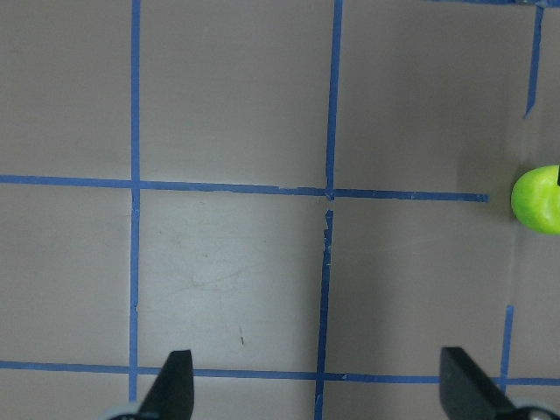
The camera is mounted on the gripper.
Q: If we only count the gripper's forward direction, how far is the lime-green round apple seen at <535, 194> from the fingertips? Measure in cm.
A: ~30.1 cm
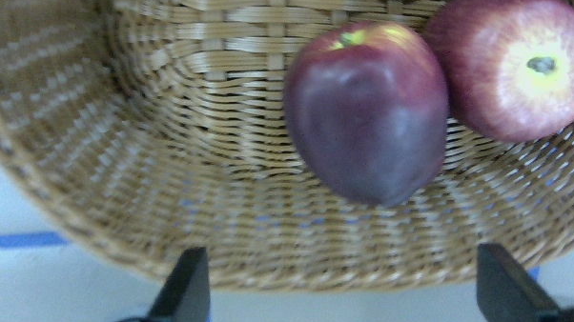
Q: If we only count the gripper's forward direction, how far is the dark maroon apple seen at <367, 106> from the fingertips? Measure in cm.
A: ~3.2 cm
